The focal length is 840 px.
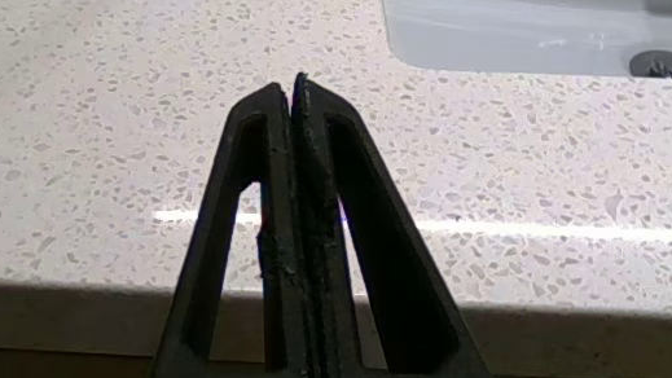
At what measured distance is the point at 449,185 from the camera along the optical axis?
1.068 ft

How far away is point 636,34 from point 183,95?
447mm

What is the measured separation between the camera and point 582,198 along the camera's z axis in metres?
0.33

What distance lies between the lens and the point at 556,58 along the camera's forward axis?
649 mm

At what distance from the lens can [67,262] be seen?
0.28 meters

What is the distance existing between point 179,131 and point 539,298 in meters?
0.15

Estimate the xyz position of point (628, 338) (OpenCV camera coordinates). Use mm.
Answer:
(96, 49, 298)

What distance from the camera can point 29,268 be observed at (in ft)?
0.91

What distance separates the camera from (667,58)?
0.66 metres

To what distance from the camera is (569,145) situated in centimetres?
34.7

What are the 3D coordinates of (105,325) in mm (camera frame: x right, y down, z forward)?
(-81, 48, 288)

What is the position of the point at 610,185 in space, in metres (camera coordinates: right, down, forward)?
(0.101, -0.002, 0.333)

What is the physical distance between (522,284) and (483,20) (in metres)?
0.41

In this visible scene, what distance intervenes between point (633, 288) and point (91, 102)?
0.22m

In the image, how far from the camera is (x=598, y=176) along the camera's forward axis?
13.23 inches

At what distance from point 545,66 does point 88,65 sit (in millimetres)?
381

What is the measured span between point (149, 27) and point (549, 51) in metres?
0.36

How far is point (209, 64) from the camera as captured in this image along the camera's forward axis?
0.37 metres
